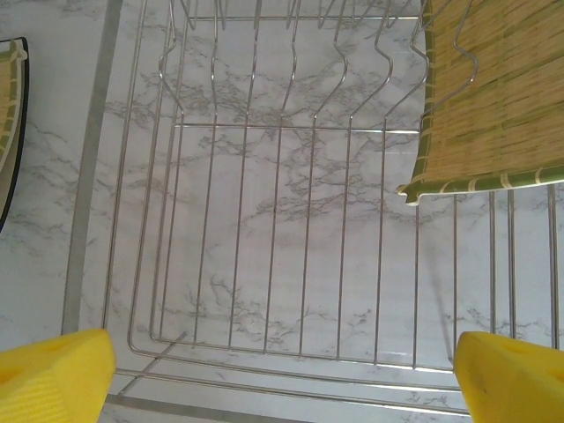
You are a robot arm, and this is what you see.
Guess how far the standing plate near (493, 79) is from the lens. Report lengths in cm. 24.1 cm.
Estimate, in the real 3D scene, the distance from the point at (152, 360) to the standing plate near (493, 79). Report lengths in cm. 36.1 cm.
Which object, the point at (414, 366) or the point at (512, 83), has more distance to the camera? The point at (414, 366).
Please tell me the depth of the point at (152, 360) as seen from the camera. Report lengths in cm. 31.8 cm.
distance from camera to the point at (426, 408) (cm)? 28.3 cm.
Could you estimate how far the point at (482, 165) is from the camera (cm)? 23.3 cm.
